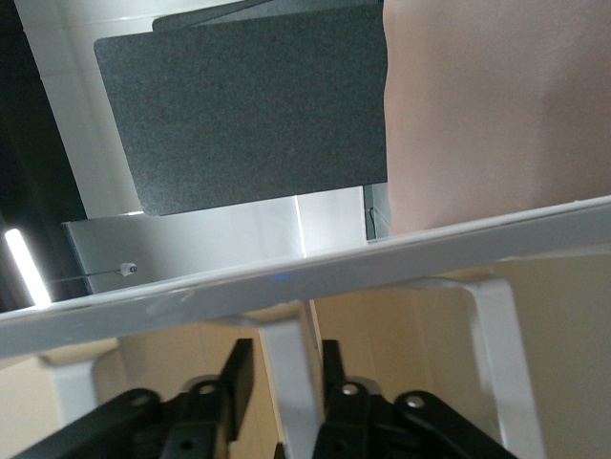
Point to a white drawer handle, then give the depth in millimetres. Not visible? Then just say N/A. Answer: (291,383), 112 mm
